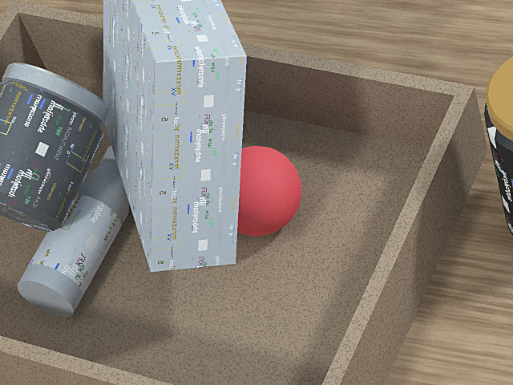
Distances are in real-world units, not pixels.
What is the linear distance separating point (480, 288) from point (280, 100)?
0.228 meters

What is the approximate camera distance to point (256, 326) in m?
1.282

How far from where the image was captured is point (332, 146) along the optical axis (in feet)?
4.479

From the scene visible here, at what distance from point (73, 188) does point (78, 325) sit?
0.106 metres

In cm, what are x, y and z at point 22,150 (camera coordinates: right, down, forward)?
(-16.7, -3.0, 126.2)

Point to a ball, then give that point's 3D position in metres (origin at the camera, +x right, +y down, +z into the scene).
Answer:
[266,191], at (0.007, -0.001, 1.281)

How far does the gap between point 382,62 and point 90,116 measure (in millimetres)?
256

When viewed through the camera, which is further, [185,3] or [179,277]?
[179,277]

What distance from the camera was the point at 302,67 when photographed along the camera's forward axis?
4.347ft

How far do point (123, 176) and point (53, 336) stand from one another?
0.427ft

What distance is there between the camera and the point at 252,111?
1.405 metres

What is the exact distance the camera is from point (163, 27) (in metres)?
1.175

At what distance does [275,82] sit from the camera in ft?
4.450

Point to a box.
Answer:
(176, 125)

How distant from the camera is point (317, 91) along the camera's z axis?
4.403 feet

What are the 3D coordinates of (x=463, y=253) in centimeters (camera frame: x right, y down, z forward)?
(15.0, 4.4, 128.1)

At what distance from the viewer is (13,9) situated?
1.434 meters

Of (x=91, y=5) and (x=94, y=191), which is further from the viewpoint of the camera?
(x=91, y=5)

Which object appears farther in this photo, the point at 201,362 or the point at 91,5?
the point at 91,5
